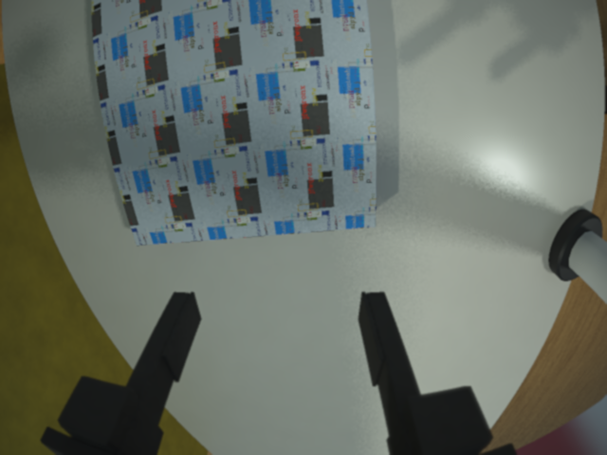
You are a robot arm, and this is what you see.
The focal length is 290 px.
What's the depth to the spot at pixel (239, 107) (inches)? Leave out the unit.
Answer:
6.7
What's the depth to the box located at (238, 116) (inches)? Leave out the unit.
Answer:
6.8
What's the depth to the spot at pixel (482, 110) (inches)? Leave out the unit.
Answer:
7.6
